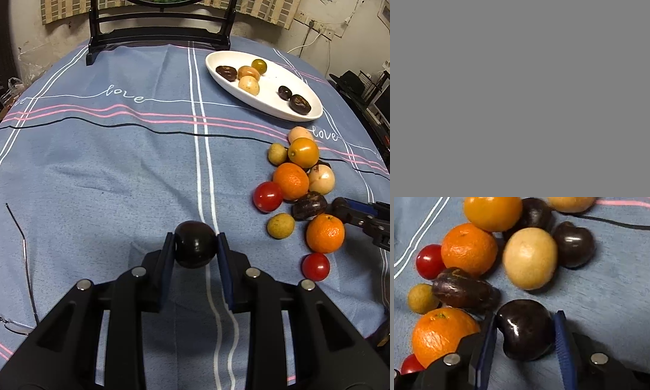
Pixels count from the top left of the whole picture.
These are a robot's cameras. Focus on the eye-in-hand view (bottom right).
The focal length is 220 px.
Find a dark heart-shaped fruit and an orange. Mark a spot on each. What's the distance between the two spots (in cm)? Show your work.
Dark heart-shaped fruit: at (525, 332), depth ≈ 11.3 cm
Orange: at (442, 335), depth ≈ 11.1 cm
Offset in the image plane ≈ 4.6 cm
Depth offset = 11.3 - 11.1 = 0.2 cm
Total distance = √(offset in the image plane² + depth offset²) = √(4.6² + 0.2²) = 4.6 cm
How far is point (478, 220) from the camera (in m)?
0.149
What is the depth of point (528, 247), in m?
0.131
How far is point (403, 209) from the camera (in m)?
0.271
